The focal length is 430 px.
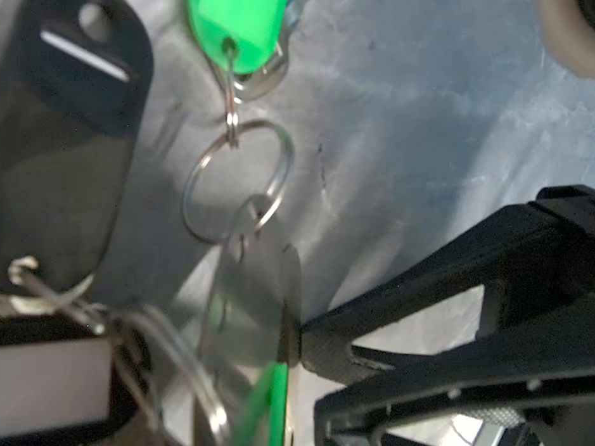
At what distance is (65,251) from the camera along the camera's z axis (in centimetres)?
7.2

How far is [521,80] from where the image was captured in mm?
211

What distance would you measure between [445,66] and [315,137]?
7.0 cm

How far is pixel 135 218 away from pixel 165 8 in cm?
3.9

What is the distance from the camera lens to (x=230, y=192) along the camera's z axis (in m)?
0.10

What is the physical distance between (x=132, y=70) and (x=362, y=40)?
0.236ft

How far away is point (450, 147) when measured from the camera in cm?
17.5

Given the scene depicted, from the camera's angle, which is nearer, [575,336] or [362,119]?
[575,336]

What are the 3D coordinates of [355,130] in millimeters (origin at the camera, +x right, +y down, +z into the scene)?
(16, -26, 130)

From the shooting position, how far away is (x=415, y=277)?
0.13m

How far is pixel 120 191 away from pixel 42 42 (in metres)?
0.03

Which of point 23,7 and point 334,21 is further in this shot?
point 334,21

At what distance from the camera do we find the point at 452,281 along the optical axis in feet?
0.43

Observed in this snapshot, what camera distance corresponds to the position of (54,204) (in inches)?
2.73

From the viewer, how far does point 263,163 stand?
0.11m

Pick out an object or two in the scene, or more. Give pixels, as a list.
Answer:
- split ring [234, 178]

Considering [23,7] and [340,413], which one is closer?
[23,7]

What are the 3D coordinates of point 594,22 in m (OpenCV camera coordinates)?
(0.059, -0.038, 0.094)
